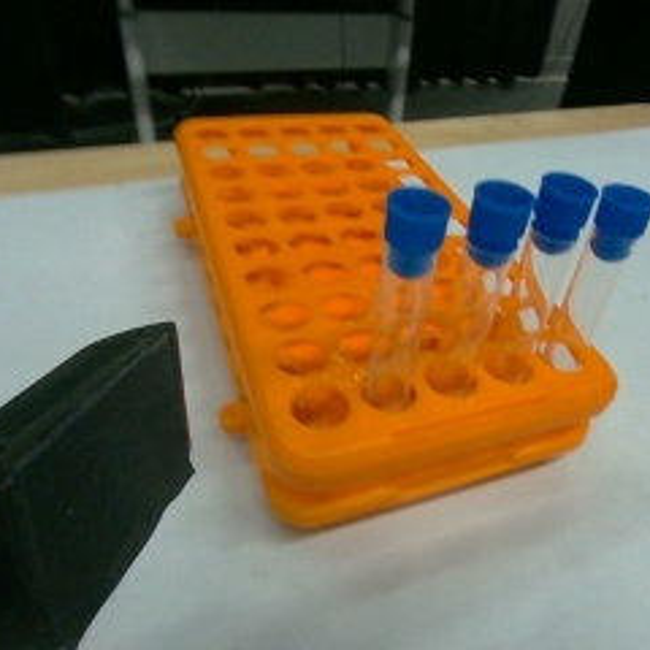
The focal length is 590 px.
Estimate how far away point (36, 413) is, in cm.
6.4
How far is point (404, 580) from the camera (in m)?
0.191
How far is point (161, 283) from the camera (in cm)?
29.0
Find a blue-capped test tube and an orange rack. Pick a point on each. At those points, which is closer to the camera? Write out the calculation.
Blue-capped test tube: at (418, 218), depth ≈ 14.0 cm
Orange rack: at (293, 177), depth ≈ 29.0 cm
Compare the depths: 14.0 < 29.0
Closer: blue-capped test tube
